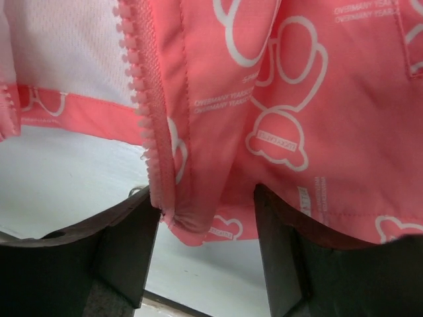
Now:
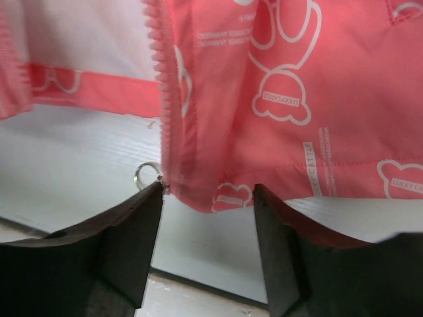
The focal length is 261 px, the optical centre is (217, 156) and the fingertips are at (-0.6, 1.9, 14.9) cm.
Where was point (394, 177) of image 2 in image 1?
[392, 234]
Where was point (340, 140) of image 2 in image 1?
[337, 191]
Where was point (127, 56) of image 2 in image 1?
[114, 81]
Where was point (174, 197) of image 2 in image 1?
[166, 226]
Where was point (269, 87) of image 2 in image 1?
[265, 126]
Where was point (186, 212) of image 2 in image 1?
[177, 244]
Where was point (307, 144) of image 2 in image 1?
[302, 189]
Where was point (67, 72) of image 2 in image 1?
[51, 93]
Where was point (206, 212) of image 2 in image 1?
[196, 245]
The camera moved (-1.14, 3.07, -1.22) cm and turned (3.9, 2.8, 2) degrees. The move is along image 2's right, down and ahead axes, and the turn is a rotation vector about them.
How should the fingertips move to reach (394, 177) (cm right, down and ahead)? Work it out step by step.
Same point in image 1: (392, 234)
Lens distortion: small
With the camera's turn undone = (392, 234) rotated by (-3.9, -2.8, -2) degrees = (380, 245)
Shift in y = 245 - 177 = 68 px
Pixels from centre = 245 - 156 = 89 px
Depth = (focal length * move down - pixels from centre * move ahead) / shift = (261 * 3.07 - 89 * (-1.22)) / 68 = (801.27 - (-108.58)) / 68 = 909.85 / 68 = 13.4 cm
Right of the camera = (x - centre x) * depth / focal length = (394 - 217) * 13.4 / 261 = 9.1 cm
Down from the camera = (y - centre y) * depth / focal length = (177 - 156) * 13.4 / 261 = 1.1 cm
From the fingertips = (right, down, depth) - fingertips = (9.1, 1.1, 13.4) - (-0.6, 1.9, 14.9) = (9.7, -0.8, -1.5) cm
Between the fingers? no
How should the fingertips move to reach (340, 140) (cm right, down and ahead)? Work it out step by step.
Same point in image 1: (337, 191)
Lens distortion: small
With the camera's turn undone = (337, 191) rotated by (-3.9, -2.8, -2) degrees = (325, 204)
Shift in y = 204 - 140 = 64 px
Pixels from centre = 204 - 156 = 48 px
Depth = (focal length * move down - pixels from centre * move ahead) / shift = (261 * 3.07 - 48 * (-1.22)) / 64 = (801.27 - (-58.56)) / 64 = 859.83 / 64 = 13.4 cm
Right of the camera = (x - centre x) * depth / focal length = (340 - 217) * 13.4 / 261 = 6.3 cm
Down from the camera = (y - centre y) * depth / focal length = (140 - 156) * 13.4 / 261 = -0.8 cm
From the fingertips = (right, down, depth) - fingertips = (6.3, -0.8, 13.4) - (-0.6, 1.9, 14.9) = (6.9, -2.7, -1.5) cm
Between the fingers? no
